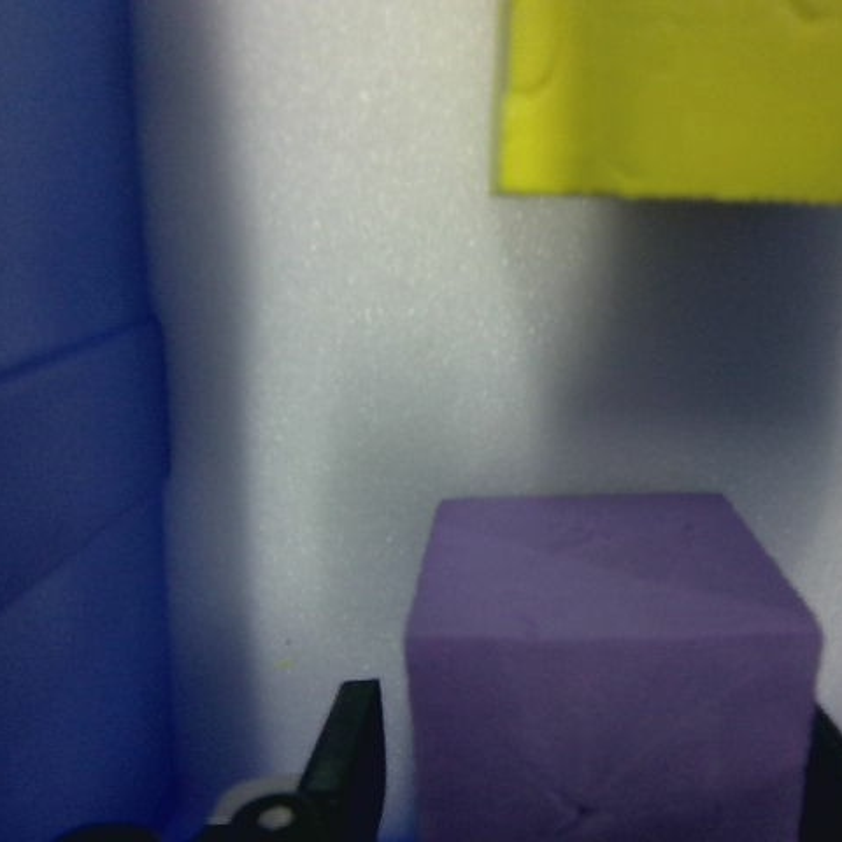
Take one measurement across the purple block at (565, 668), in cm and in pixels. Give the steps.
Actual size ≈ 6.0 cm
Endpoints: (407, 668), (818, 668)
Apparent size = 818 - 407 = 411 px
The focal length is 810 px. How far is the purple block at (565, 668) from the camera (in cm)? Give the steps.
Distance = focal length * actual size / apparent size = 810 * 6.0 / 411 = 11.8 cm
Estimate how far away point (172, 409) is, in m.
0.173
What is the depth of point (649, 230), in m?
0.166
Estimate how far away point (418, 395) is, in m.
0.174
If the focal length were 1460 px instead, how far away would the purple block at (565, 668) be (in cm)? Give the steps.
Distance = focal length * actual size / apparent size = 1460 * 6.0 / 411 = 21.3 cm
